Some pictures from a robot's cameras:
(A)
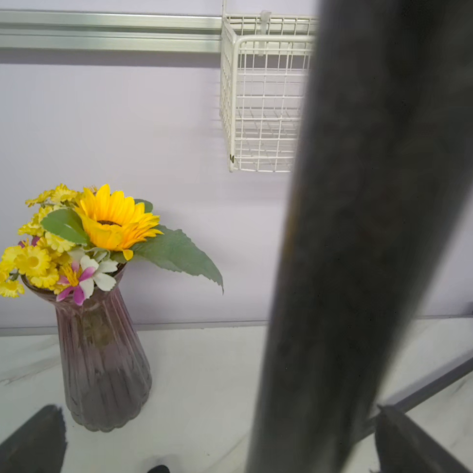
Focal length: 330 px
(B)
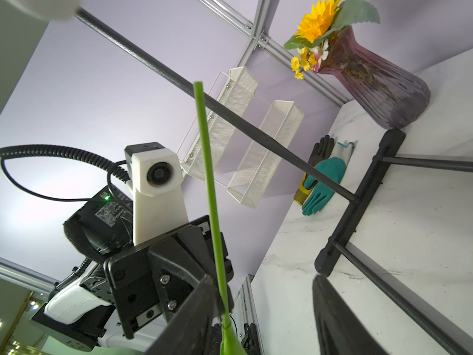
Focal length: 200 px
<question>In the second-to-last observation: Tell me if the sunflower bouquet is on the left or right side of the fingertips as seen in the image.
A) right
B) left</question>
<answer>B)</answer>
